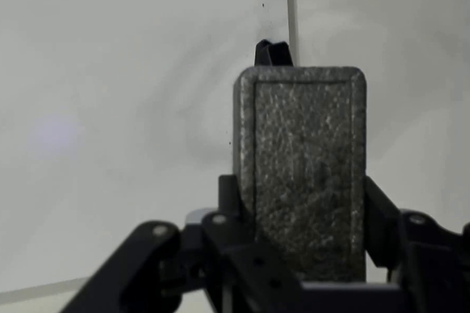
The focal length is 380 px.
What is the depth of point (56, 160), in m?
0.249
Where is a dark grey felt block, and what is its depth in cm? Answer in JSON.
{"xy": [303, 140], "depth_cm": 14.4}
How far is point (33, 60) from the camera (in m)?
0.243
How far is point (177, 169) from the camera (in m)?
0.309
